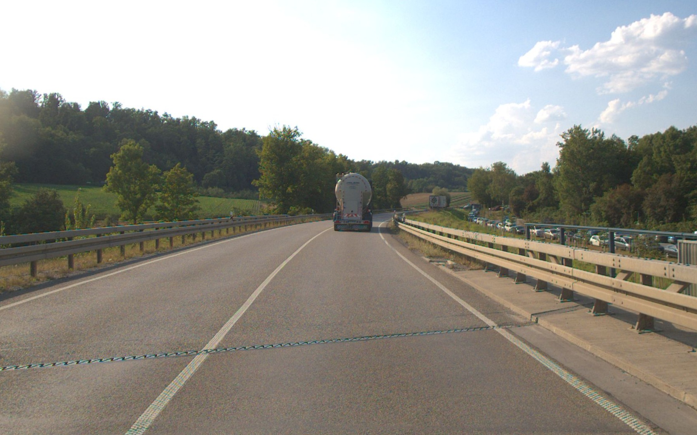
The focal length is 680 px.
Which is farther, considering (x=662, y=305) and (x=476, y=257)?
(x=476, y=257)

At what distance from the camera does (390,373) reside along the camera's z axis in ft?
21.6

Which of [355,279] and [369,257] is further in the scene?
[369,257]

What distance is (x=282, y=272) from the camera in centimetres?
1613

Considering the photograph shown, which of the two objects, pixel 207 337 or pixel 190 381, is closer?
pixel 190 381

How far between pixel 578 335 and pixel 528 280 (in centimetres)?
528

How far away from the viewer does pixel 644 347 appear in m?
7.33

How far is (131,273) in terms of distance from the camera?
15.5m

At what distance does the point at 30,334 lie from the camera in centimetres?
818

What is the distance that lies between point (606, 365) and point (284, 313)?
4773 millimetres

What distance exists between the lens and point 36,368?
6.52 metres

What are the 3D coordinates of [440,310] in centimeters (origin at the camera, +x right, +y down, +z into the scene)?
(146, 141, 1081)

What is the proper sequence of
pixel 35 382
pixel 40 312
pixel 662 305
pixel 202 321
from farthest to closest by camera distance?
pixel 40 312
pixel 202 321
pixel 662 305
pixel 35 382

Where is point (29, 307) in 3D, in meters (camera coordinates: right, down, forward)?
(-4.98, 1.35, 10.48)

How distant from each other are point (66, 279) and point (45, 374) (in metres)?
8.48

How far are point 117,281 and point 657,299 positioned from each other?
10517 mm

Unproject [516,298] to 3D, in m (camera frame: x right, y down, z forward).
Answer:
(2.80, 1.29, 11.36)

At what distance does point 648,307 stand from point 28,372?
21.0 feet

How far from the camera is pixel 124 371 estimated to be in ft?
21.0

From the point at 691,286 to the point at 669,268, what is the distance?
0.99ft

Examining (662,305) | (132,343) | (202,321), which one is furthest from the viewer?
(202,321)

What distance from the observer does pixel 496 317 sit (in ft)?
33.1

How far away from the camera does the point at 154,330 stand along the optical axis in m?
8.59
